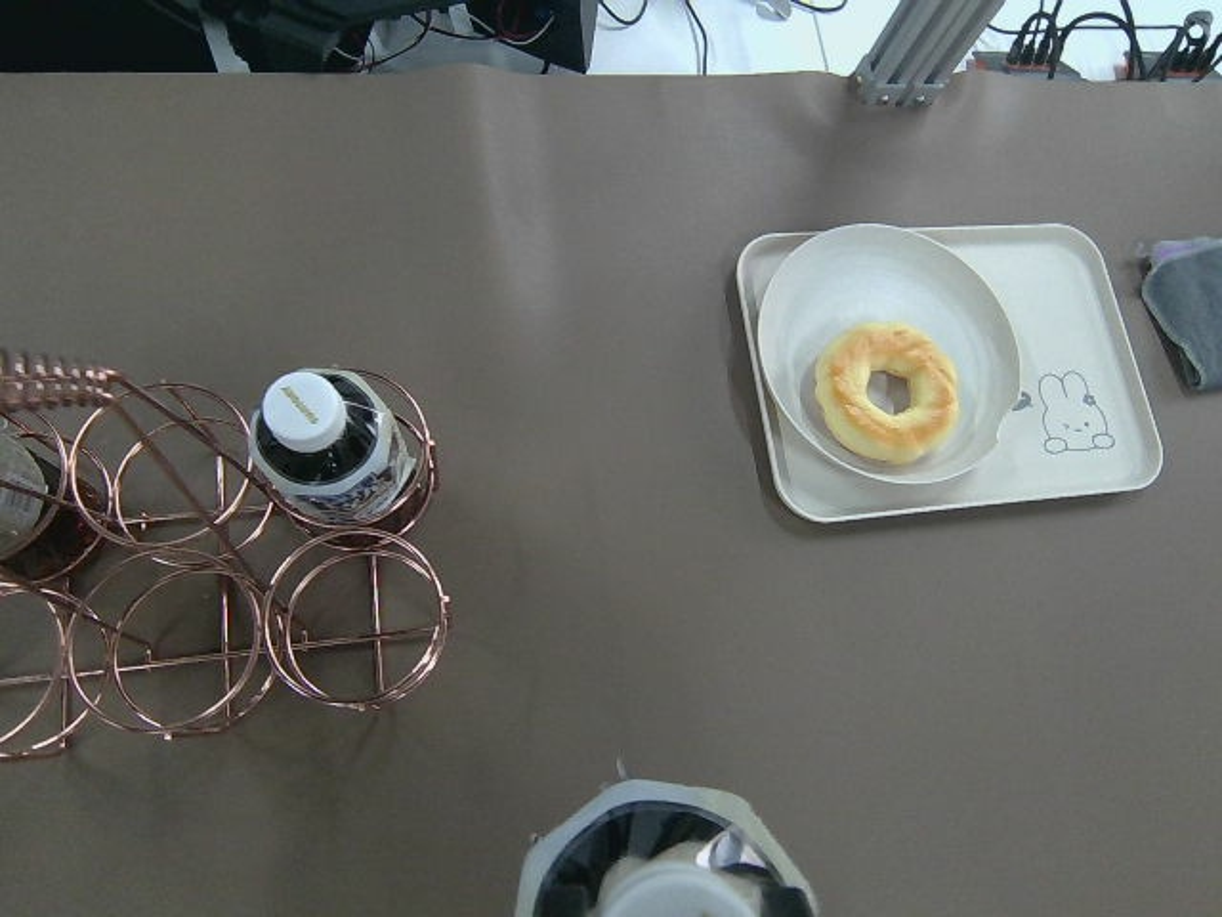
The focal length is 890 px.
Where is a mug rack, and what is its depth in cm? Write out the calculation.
Pixel: (167, 591)
Edge pixels: (225, 400), (225, 728)
Size in the image = 728 − 400 = 328 px
True size ≈ 20.0 cm
Distance = focal length × true size / size in the image = 890 × 20.0 / 328 = 54.3 cm
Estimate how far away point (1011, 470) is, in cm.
64.4
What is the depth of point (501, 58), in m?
0.804
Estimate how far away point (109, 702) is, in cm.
50.0
